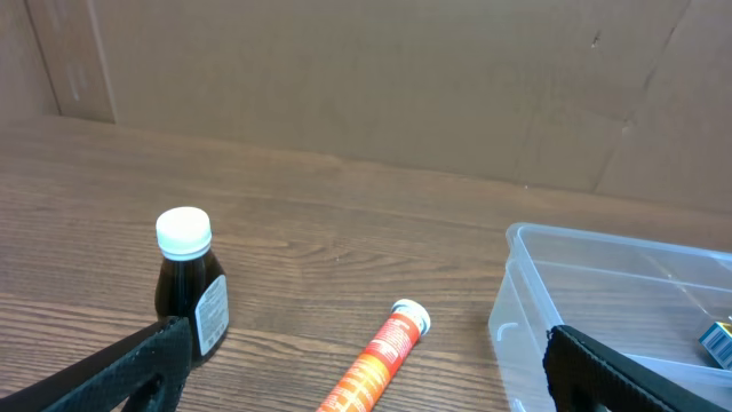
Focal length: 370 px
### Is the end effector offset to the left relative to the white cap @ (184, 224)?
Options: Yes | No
No

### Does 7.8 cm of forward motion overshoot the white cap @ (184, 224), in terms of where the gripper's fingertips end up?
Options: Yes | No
No

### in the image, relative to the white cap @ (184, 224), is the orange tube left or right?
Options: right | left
right

